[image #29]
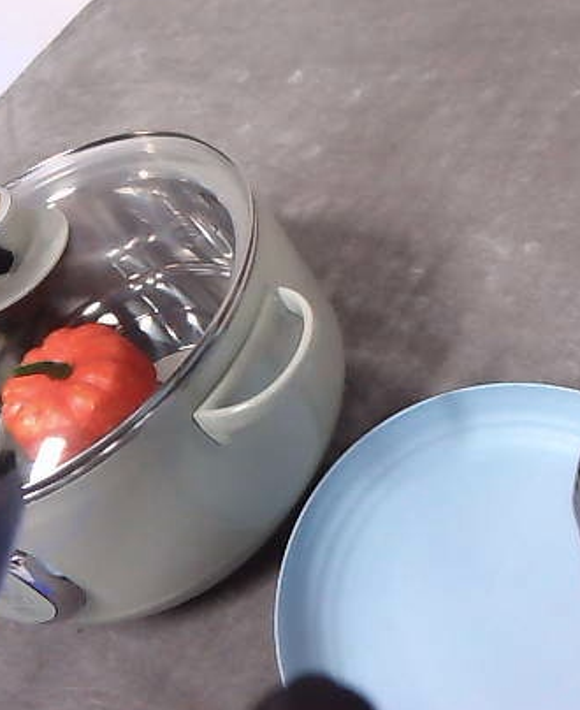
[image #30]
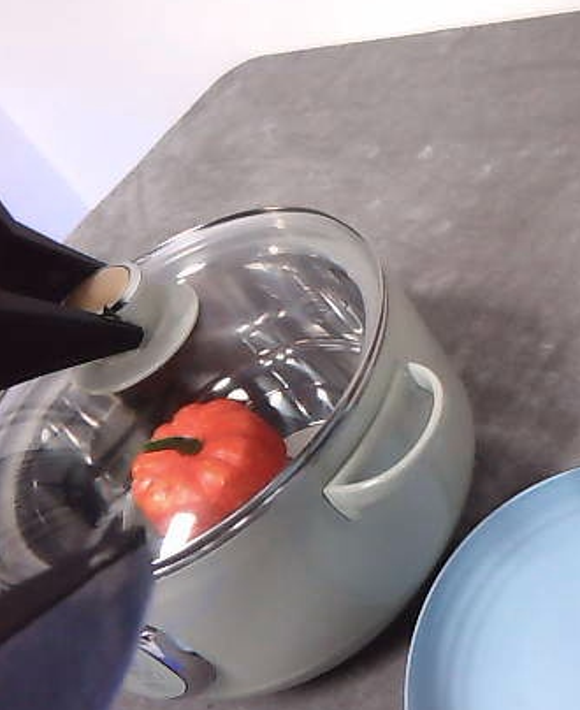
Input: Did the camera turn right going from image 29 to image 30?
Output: No
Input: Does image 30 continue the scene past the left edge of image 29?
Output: Yes
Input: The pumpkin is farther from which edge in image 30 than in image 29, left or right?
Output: Left
